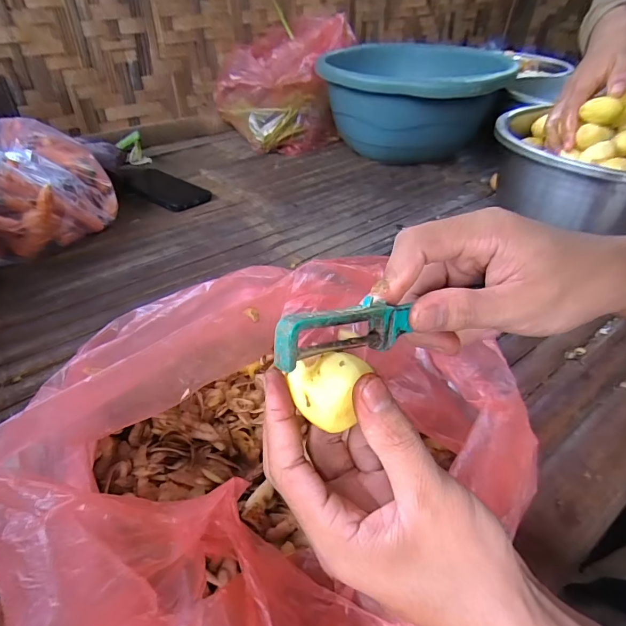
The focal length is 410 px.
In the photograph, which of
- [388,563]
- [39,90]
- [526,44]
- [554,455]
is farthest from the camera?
[526,44]

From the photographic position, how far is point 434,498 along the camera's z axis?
160 mm

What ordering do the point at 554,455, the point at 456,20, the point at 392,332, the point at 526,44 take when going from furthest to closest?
the point at 526,44 → the point at 456,20 → the point at 554,455 → the point at 392,332

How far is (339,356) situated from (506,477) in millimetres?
143

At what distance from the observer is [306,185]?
73.7cm

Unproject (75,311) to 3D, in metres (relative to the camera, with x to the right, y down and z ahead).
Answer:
(-0.271, 0.001, 0.443)

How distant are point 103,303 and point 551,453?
0.465 metres

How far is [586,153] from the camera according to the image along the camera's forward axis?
0.543 m

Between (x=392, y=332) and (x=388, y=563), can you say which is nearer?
(x=388, y=563)

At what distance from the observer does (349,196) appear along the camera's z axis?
2.331 feet

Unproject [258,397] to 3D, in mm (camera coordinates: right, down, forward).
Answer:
(-45, 67, 313)

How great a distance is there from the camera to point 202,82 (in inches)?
33.11

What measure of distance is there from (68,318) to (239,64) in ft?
2.042

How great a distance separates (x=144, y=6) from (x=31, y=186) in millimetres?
466

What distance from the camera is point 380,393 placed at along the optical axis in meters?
0.170

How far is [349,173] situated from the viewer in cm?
77.6

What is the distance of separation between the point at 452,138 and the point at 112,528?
31.69 inches

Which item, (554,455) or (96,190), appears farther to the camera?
(96,190)

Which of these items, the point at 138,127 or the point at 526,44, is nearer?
the point at 138,127

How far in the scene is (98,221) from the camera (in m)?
0.551

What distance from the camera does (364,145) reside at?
794 millimetres

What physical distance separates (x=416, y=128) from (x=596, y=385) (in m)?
0.515

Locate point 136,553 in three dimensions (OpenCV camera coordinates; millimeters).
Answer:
(-69, 94, 146)
